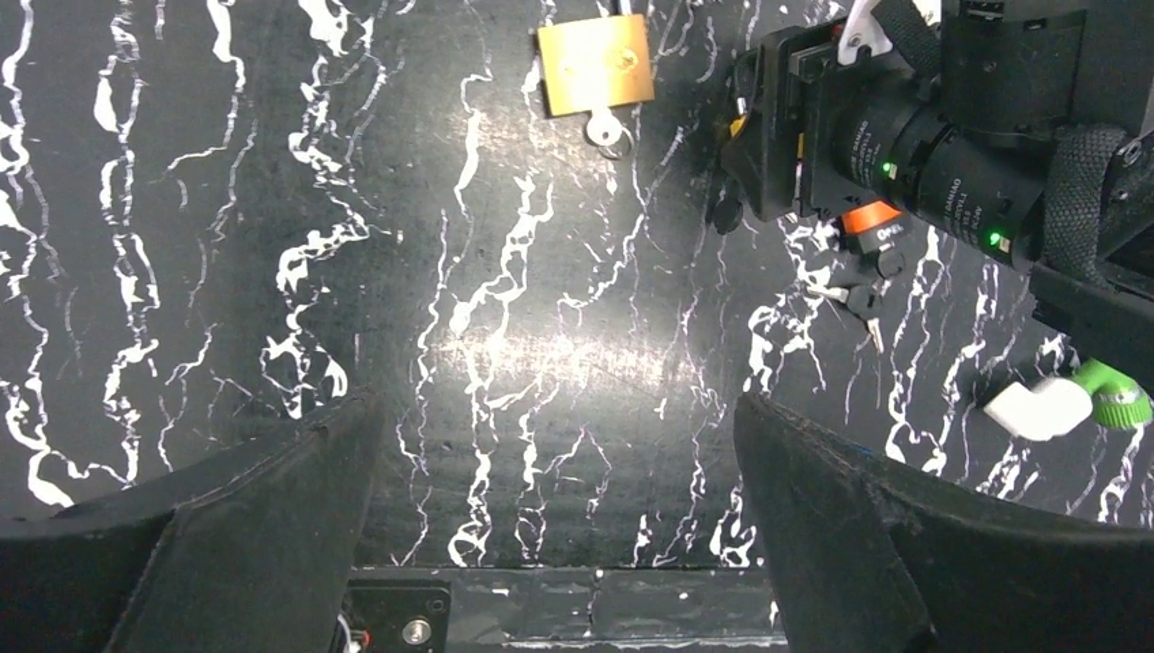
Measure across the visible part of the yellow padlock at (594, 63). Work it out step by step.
Real size: about 6.6 cm
Edge pixels: (543, 72), (647, 55)
Apparent size = sqrt((647 - 543)^2 + (72 - 55)^2) = 105 px
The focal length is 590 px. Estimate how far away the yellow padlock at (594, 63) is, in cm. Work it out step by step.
Distance = focal length * real size / apparent size = 590 * 6.6 / 105 = 37.1 cm
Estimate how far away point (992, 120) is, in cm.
19.6
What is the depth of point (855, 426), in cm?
47.4
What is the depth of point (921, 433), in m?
0.490
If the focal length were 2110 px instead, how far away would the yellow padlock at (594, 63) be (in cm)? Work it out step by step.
Distance = focal length * real size / apparent size = 2110 * 6.6 / 105 = 132.6 cm
